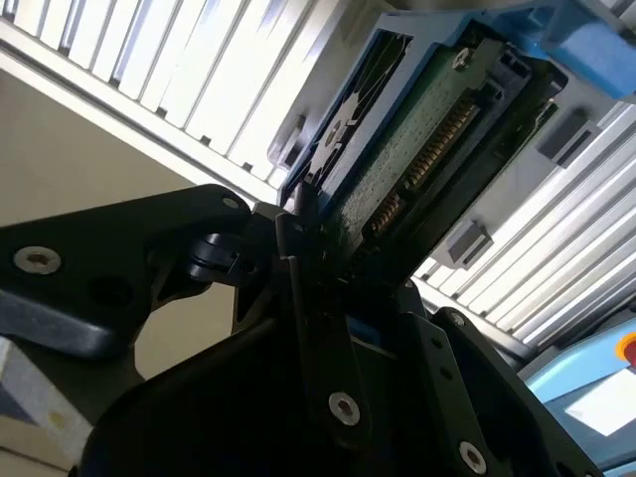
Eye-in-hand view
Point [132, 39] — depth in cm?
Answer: 29.9
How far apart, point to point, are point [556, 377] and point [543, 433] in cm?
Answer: 36.4
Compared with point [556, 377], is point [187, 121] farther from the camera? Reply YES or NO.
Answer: NO
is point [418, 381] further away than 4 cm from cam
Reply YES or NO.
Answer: YES
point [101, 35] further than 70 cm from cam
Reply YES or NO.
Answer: NO
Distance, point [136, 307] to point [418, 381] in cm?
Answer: 5.8
